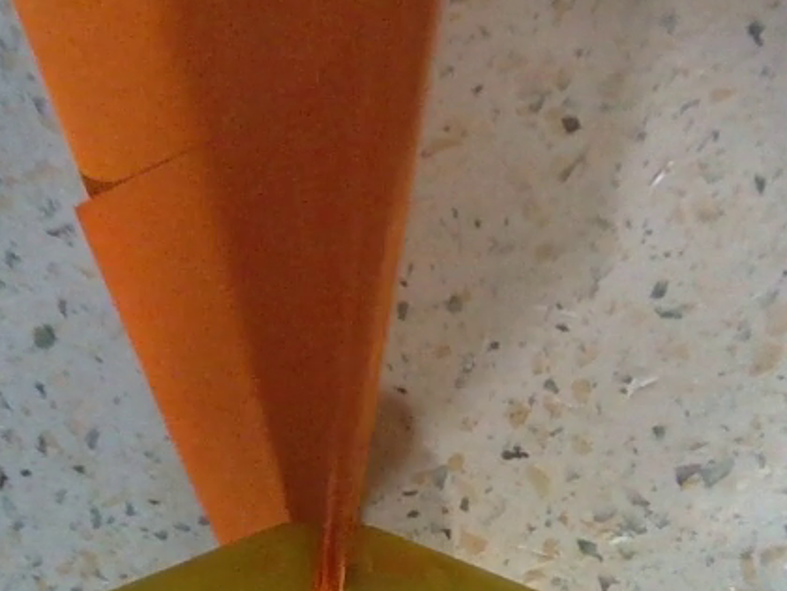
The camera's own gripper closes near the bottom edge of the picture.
Query: how far is the folded paper near 259,128 off the gripper line vertically in the hand cam
(Unit: cm) Roughly is fine. Number only. Count up as positive.
Result: 5
